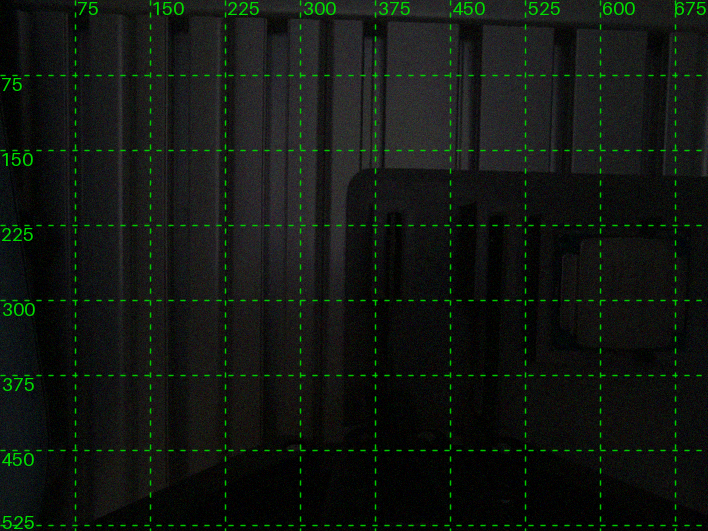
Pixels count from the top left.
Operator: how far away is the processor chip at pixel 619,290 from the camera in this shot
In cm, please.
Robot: 16.4
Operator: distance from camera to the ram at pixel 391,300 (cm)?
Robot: 16.6
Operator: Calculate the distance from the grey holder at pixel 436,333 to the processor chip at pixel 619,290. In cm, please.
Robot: 7.1
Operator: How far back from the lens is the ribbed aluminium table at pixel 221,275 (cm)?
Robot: 18.2
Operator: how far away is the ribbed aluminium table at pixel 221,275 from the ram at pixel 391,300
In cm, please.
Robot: 7.2
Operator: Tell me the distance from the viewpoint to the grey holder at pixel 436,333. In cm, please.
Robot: 17.7
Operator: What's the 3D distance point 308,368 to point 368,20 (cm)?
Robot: 14.8
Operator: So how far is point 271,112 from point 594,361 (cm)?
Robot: 16.9
